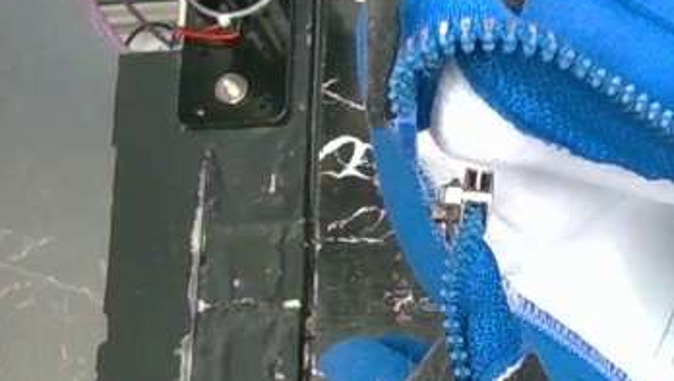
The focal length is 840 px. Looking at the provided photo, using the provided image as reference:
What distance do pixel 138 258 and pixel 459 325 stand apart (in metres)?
0.439

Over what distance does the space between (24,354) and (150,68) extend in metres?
0.192

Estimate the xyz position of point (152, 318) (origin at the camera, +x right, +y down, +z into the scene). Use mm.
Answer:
(-105, 76, 523)

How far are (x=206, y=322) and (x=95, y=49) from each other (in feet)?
0.665

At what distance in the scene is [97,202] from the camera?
1.835ft

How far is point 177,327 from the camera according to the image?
0.517 m

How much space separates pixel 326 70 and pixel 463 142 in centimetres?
44.3

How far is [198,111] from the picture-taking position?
56.0 centimetres

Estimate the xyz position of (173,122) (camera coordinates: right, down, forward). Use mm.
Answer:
(-98, -41, 565)

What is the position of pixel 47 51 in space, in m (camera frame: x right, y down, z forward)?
(-0.182, -0.089, 0.608)

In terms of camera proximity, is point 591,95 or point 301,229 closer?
point 591,95

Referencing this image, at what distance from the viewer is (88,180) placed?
0.566 metres

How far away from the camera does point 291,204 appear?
1.733 feet

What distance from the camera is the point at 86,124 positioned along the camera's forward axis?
581 millimetres

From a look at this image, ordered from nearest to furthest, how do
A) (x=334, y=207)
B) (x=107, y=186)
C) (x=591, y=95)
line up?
(x=591, y=95), (x=334, y=207), (x=107, y=186)

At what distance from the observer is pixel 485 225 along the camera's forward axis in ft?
0.422

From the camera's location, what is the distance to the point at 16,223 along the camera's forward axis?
0.569 meters

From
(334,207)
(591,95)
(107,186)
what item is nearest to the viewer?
(591,95)

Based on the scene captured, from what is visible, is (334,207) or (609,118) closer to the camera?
(609,118)

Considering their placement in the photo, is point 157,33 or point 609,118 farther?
point 157,33

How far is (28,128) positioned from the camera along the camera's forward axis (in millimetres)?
590

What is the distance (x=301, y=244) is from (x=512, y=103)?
41.5 cm

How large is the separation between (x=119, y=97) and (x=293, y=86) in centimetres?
11.3
